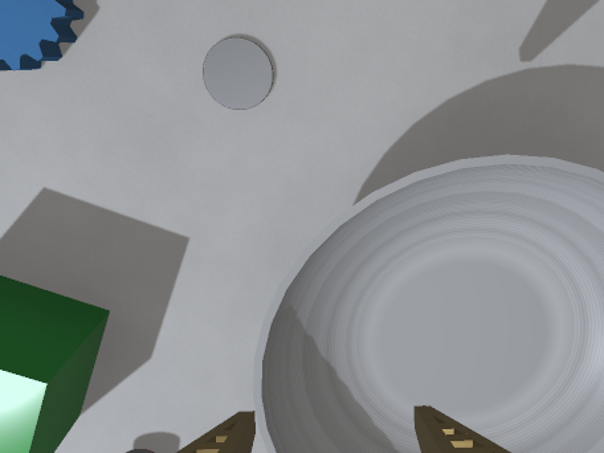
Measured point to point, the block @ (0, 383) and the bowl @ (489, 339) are 18.4 centimetres apart.
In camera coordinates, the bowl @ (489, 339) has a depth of 23.3 centimetres.
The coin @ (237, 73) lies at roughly 20.9 centimetres from the camera.
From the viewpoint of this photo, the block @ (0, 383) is 18.9 centimetres away.
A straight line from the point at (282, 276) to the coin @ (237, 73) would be 8.2 centimetres long.
